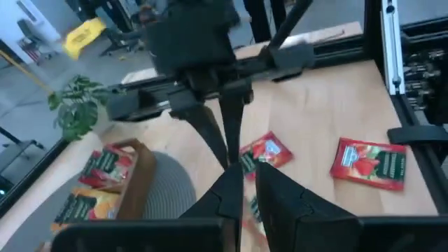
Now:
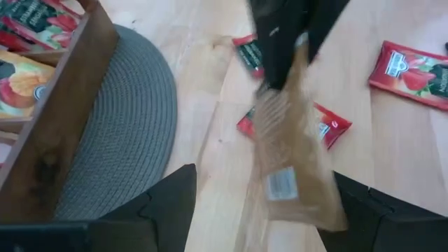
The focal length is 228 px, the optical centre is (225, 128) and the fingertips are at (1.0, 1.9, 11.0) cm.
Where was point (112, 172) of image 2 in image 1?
out of view
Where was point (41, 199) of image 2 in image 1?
out of view
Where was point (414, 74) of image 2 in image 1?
[363, 162]
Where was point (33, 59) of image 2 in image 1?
[106, 191]
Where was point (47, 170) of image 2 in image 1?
out of view
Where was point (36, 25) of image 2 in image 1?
[108, 168]
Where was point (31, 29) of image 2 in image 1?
[106, 172]
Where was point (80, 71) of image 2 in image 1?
[134, 193]
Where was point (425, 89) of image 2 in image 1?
[372, 173]
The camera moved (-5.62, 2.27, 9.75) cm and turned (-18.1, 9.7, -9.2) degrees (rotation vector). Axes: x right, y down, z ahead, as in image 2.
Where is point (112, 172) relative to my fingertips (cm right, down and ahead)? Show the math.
Match in image 1: out of view, so can't triangulate
Depth ≈ 19.5 cm
Right of the camera = (x - centre x) * depth / focal length = (112 - 225) * 19.5 / 228 = -9.7 cm
Down from the camera = (y - centre y) * depth / focal length = (172 - 128) * 19.5 / 228 = 3.8 cm
Offset = (right, down, depth) - fingertips = (-9.7, 3.8, 19.5) - (1.0, 1.9, 11.0) = (-10.7, 1.9, 8.5) cm
Would the fingertips close on that exact spot? no
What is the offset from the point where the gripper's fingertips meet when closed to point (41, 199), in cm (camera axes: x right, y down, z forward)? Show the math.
Match in image 1: out of view, so can't triangulate
Depth ≈ 17.2 cm
Right of the camera ≈ -14.1 cm
Down from the camera ≈ 5.4 cm
Offset = (right, down, depth) - fingertips = (-14.1, 5.4, 17.2) - (1.0, 1.9, 11.0) = (-15.1, 3.5, 6.2) cm
Would the fingertips close on that exact spot? no
